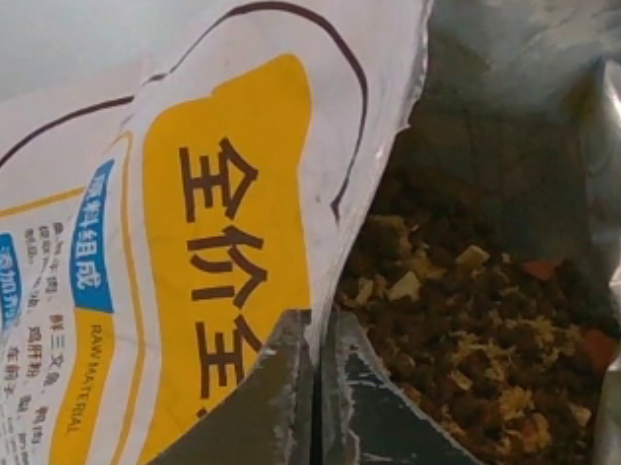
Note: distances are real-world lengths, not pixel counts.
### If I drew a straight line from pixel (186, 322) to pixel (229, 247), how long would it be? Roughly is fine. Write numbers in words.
Two centimetres

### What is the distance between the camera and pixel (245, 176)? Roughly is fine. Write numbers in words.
Sixteen centimetres

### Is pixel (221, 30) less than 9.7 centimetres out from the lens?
No

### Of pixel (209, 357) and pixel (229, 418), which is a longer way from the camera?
Pixel (209, 357)

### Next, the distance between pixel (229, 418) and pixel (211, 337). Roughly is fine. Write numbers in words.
Six centimetres

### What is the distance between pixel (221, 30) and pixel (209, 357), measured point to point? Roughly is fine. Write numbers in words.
Six centimetres

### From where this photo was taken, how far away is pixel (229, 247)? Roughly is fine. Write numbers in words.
Sixteen centimetres

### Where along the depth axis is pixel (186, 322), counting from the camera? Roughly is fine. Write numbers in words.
Sixteen centimetres

